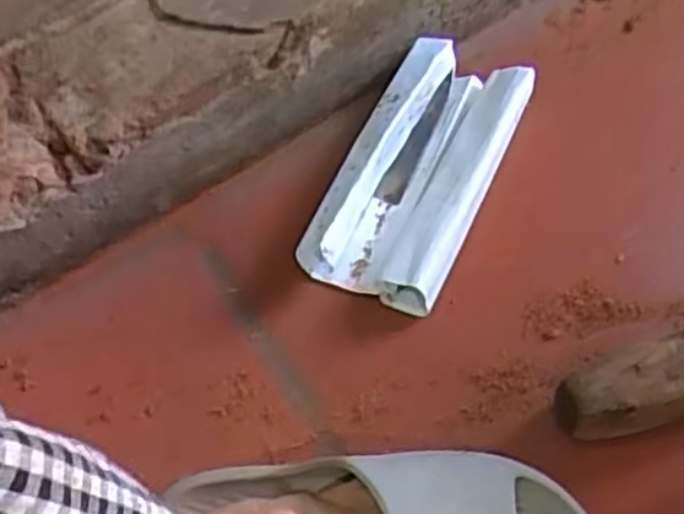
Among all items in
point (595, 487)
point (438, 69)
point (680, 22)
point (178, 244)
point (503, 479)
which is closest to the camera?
point (503, 479)

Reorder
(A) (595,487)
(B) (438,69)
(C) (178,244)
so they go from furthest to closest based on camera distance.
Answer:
(B) (438,69) > (C) (178,244) > (A) (595,487)

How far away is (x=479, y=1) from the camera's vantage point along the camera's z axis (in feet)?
2.31

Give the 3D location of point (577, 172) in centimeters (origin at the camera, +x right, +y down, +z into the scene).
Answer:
(17.5, -6.3, 61.0)

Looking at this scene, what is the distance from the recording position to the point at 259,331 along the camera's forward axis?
0.56 meters

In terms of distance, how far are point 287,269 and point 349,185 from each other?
0.07 m

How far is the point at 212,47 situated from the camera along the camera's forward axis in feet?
1.88

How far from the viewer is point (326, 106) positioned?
2.124 ft

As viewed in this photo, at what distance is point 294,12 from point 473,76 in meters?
0.16

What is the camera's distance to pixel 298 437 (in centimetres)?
51.8

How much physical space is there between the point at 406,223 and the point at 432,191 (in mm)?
32

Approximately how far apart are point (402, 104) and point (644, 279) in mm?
217

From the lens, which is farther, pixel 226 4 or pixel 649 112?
pixel 649 112

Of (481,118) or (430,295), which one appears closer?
(430,295)

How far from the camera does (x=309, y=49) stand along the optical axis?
1.973 feet

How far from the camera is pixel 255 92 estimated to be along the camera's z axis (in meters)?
0.59

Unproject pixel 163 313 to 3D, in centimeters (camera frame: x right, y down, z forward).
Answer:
(-11.8, 3.8, 55.2)

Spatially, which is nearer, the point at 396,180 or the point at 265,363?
the point at 265,363

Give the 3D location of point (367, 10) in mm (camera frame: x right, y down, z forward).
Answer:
(19, -183, 617)

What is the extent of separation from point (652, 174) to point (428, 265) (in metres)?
0.20

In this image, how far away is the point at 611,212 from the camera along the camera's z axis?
0.60 m

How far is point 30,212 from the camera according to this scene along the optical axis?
0.53 metres

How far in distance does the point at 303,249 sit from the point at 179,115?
0.12 meters
